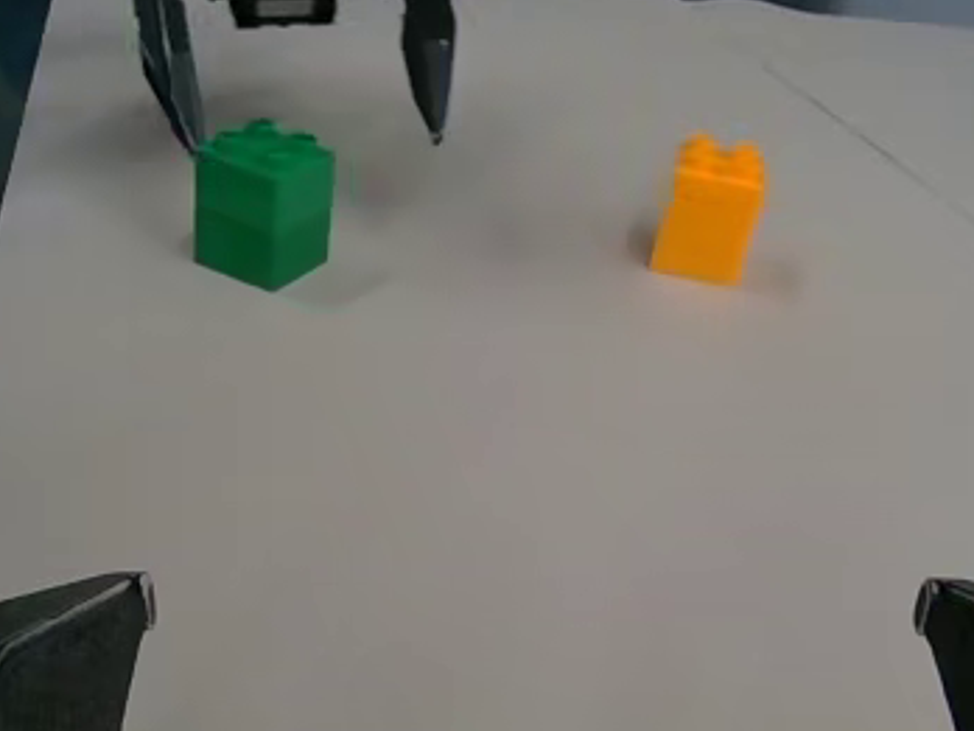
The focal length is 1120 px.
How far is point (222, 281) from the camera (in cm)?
34.2
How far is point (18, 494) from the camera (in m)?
0.251
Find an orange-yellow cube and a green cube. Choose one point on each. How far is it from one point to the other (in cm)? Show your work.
Orange-yellow cube: at (717, 197), depth ~ 36.4 cm
Green cube: at (264, 177), depth ~ 31.8 cm
Difference across the image ~ 14.0 cm
Depth difference = 36.4 - 31.8 = 4.6 cm
Total distance = sqrt(difference across the image**2 + depth difference**2) = sqrt(14.0**2 + 4.6**2) = 14.7 cm
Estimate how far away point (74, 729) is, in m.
0.084
